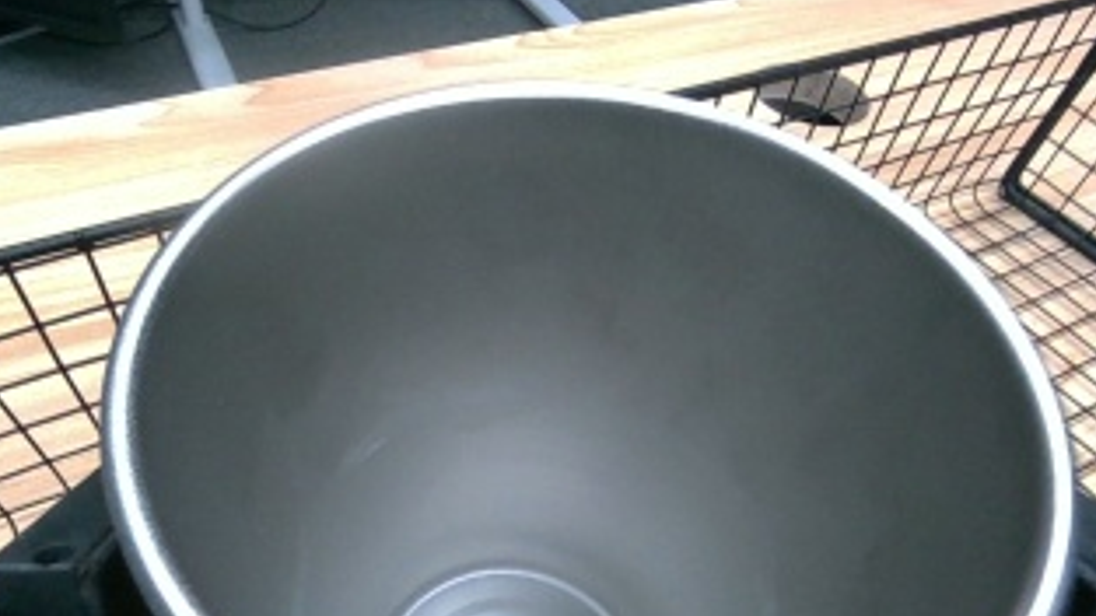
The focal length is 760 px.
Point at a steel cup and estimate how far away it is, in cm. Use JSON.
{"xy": [590, 460], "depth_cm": 12.4}
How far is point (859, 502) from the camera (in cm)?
8.2
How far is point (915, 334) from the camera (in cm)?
7.5
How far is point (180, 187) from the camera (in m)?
0.257
